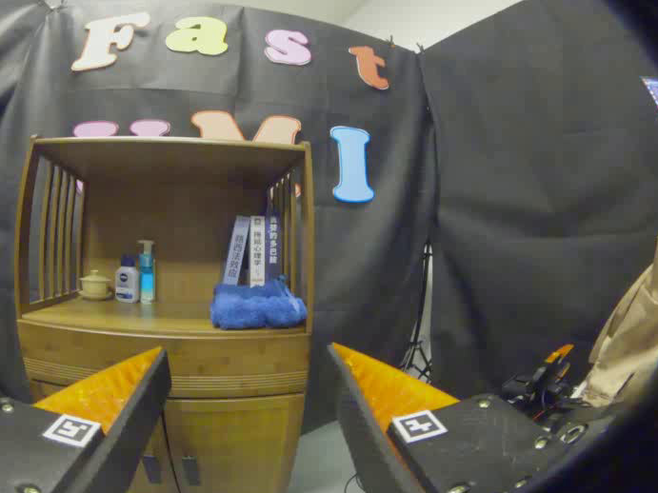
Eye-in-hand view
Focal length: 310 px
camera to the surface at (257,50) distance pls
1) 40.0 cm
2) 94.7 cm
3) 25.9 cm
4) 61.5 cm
2
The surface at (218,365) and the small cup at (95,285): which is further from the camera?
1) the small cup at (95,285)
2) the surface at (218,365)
1
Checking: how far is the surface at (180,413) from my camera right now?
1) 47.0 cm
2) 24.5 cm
1
